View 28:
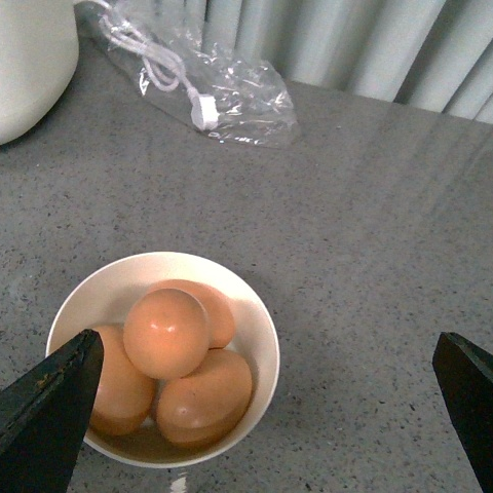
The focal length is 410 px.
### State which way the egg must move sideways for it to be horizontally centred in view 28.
right

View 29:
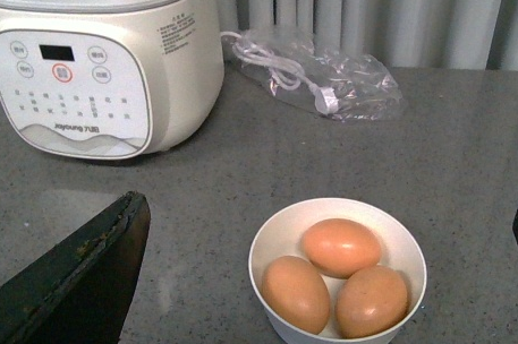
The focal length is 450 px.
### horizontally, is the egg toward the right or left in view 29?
right

